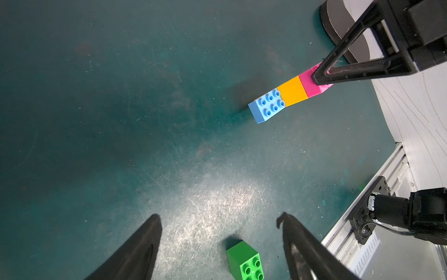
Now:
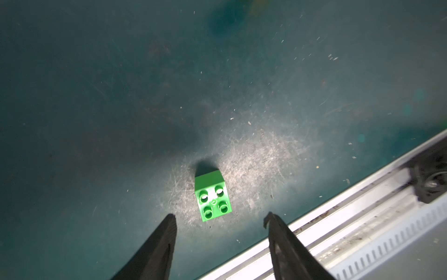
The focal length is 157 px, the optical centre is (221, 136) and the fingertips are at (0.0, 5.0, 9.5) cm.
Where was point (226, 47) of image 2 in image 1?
[246, 146]
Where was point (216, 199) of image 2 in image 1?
[255, 269]
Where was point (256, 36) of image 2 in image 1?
[262, 139]
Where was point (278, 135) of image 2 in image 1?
[279, 206]
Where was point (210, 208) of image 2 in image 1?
[251, 277]
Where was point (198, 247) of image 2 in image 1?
out of view
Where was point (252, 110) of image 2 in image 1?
[262, 189]
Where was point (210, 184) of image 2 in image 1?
[248, 257]
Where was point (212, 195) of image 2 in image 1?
[252, 266]
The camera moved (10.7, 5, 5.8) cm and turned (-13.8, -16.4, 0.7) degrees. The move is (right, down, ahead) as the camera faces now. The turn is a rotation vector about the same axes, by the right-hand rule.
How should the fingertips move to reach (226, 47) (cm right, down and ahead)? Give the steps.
In image 1: (246, 146)
Lens distortion: small
Without the rotation = (246, 146) rotated by (13.8, 16.4, -0.7) degrees = (297, 106)
Shift in x = 297 - 226 = 71 px
Pixels from centre = 297 - 221 = 76 px
Depth = (focal length × move right - pixels from centre × move ahead) / shift = (157 × 10.7 - 76 × 5.8) / 71 = (1679.9 - 440.8) / 71 = 1239.1 / 71 = 17.5 cm
Right of the camera ≈ 0.6 cm
Down from the camera ≈ -9.3 cm
Offset = (right, down, depth) - fingertips = (0.6, -9.3, 17.5) - (0.0, 5.0, 9.5) = (0.6, -14.3, 8.0) cm
Would the fingertips close on that exact spot? no
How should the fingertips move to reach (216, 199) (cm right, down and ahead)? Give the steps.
In image 1: (255, 269)
Lens distortion: small
Without the rotation = (255, 269) rotated by (13.8, 16.4, -0.7) degrees = (298, 223)
Shift in x = 298 - 216 = 82 px
Pixels from centre = 298 - 221 = 77 px
Depth = (focal length × move right - pixels from centre × move ahead) / shift = (157 × 10.7 - 77 × 5.8) / 82 = (1679.9 - 446.6) / 82 = 1233.3 / 82 = 15.0 cm
Right of the camera ≈ -0.5 cm
Down from the camera ≈ 5.6 cm
Offset = (right, down, depth) - fingertips = (-0.5, 5.6, 15.0) - (0.0, 5.0, 9.5) = (-0.5, 0.6, 5.5) cm
Would the fingertips close on that exact spot? no
